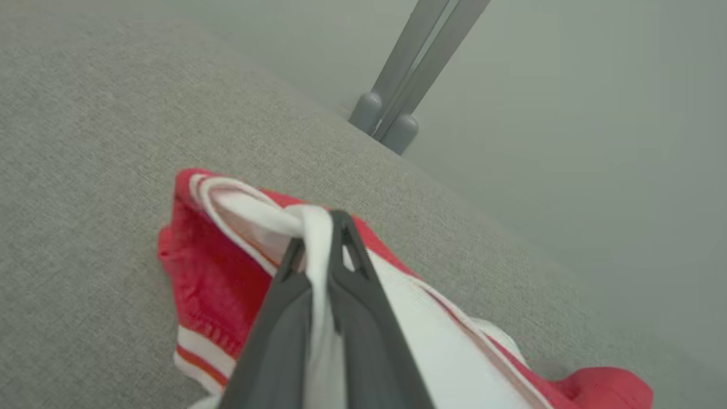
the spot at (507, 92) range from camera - 553 mm
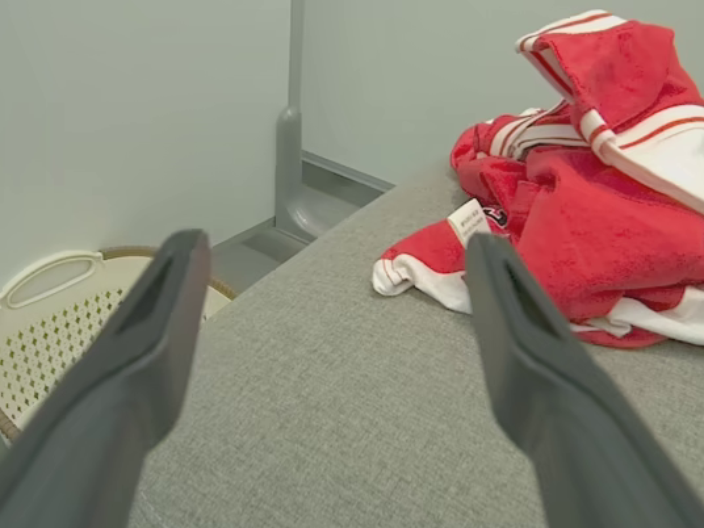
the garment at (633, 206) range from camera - 308 mm
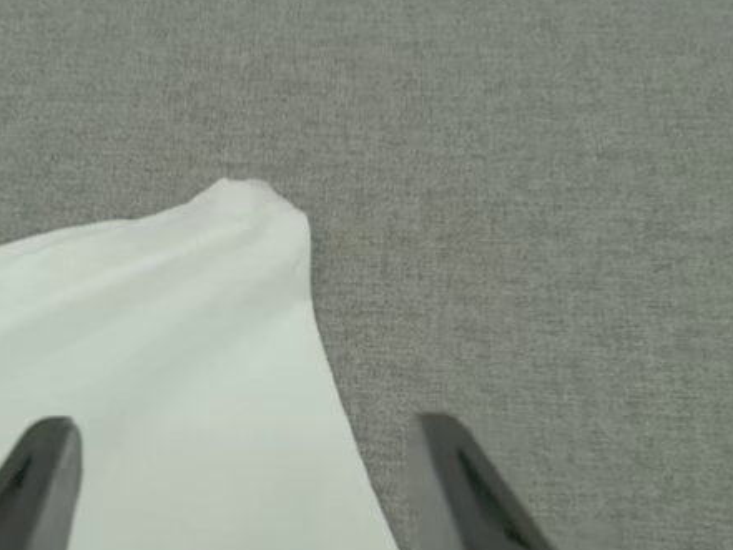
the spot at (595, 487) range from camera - 192 mm
